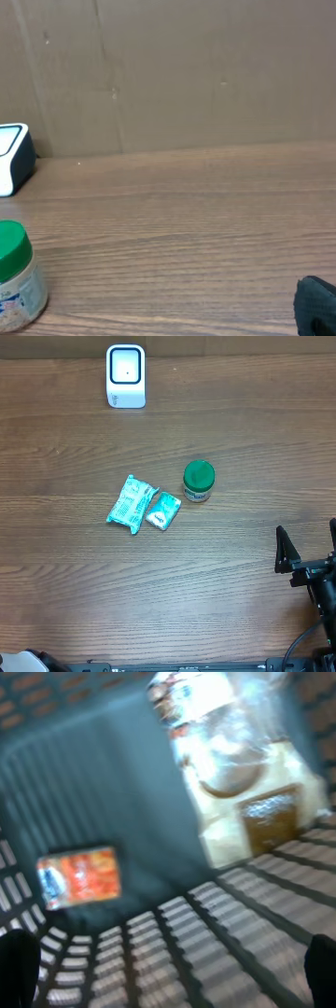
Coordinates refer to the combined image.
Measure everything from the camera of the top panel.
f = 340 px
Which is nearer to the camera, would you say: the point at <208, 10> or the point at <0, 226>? the point at <0, 226>
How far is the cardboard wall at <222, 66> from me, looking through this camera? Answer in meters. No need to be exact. 0.57 m
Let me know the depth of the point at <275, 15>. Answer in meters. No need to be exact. 0.53 m
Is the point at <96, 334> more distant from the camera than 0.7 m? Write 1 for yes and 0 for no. 0
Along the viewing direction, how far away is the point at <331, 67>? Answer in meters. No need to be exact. 0.56 m
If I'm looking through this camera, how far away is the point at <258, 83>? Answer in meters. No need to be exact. 0.58 m
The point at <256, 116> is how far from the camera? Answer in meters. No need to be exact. 0.60 m
